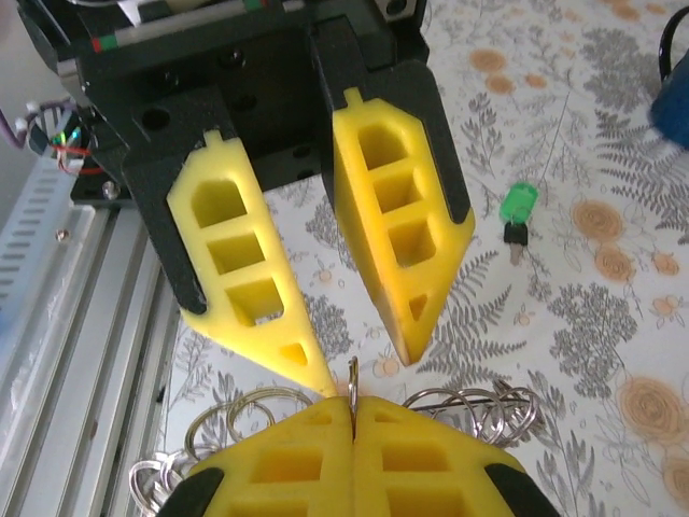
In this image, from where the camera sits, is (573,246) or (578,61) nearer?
(573,246)

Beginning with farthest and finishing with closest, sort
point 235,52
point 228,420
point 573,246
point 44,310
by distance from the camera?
point 573,246, point 44,310, point 228,420, point 235,52

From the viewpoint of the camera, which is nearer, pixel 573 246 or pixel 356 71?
pixel 356 71

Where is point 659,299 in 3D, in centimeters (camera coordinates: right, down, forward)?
(22.5, 3.0, 30.0)

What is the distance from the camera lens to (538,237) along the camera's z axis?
1.077ft

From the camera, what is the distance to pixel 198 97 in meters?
0.10

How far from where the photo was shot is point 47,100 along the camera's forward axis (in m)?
0.41

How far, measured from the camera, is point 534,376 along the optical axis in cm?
27.2

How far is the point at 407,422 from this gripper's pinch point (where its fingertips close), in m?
0.02

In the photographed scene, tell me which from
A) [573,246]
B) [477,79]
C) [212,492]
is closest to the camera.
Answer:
[212,492]

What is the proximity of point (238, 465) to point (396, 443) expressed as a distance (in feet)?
0.09

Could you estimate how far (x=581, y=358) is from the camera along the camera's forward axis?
0.913ft

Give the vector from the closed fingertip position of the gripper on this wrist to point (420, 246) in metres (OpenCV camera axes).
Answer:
(0.018, -0.039, 0.017)

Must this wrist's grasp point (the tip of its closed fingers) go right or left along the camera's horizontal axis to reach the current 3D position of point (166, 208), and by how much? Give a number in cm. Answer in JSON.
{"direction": "left", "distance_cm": 4.1}

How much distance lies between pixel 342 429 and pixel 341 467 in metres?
0.01

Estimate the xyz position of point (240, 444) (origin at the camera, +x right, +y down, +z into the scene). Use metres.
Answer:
(-0.018, 0.032, 0.071)

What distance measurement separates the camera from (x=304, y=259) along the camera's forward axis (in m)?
0.32

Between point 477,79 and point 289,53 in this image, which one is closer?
point 289,53

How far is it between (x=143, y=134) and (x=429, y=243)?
0.242ft

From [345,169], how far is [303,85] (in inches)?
1.25

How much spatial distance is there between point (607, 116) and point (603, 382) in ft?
0.87

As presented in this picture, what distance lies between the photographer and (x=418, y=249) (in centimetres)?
11.1

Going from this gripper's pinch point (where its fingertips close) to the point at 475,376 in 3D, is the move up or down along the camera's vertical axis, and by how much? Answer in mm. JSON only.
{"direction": "down", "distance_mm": 41}

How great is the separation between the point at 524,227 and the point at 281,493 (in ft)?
1.03

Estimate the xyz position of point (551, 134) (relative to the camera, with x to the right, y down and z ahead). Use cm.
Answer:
(19.0, -11.5, 38.8)

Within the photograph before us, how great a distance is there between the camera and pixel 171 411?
26.1 centimetres

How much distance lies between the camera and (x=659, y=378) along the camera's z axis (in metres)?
0.27
